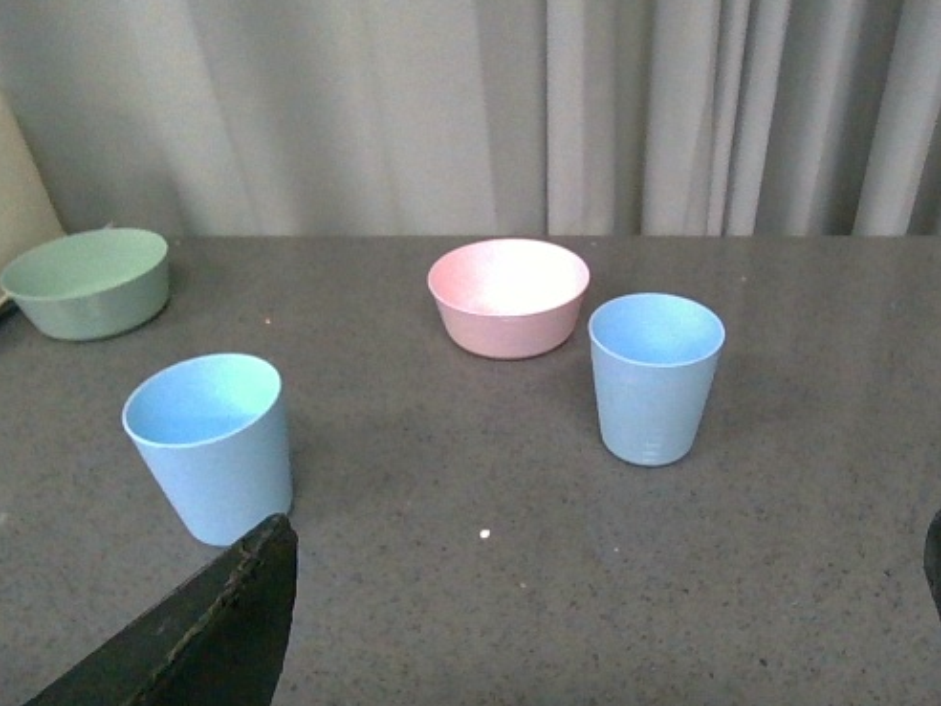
Is it a move to the right to line the TCP up with the cup at pixel (203, 419)? (yes/no) No.
Advance the TCP 500 millimetres along its approach direction: would it remain short of the cup at pixel (203, 419)? (yes/no) No.
